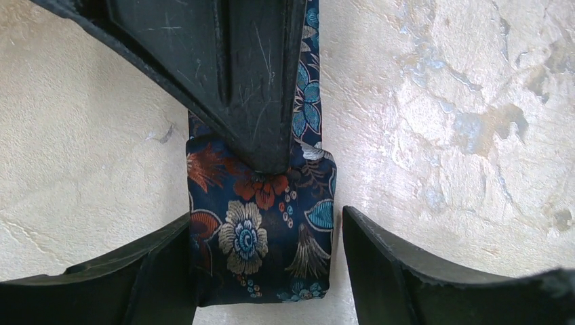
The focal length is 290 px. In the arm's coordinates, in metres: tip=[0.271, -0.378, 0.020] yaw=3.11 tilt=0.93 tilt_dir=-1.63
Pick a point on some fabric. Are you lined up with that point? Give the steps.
Fabric: pixel (262, 214)
Going straight down, the gripper lands at: (276, 211)
Gap right in the picture ≈ -0.005 m
Gap up in the picture ≈ 0.002 m
Picture right, in the arm's axes = (cos(yaw), sin(yaw)) = (cos(3.11), sin(3.11)) = (-1.000, 0.032)
Picture up, in the arm's axes = (-sin(yaw), cos(yaw)) = (-0.032, -1.000)
Move = gap right × picture right + gap up × picture up = -0.005 × (-1.000, 0.032) + 0.002 × (-0.032, -1.000) = (0.005, -0.002) m
New position = tip + move = (0.271, -0.378) + (0.005, -0.002) = (0.276, -0.380) m
Distance to move = √(0.005² + (-0.002)²) = 0.005 m
Lined up (within 0.02 m)? 0.005 < 0.02, so yes
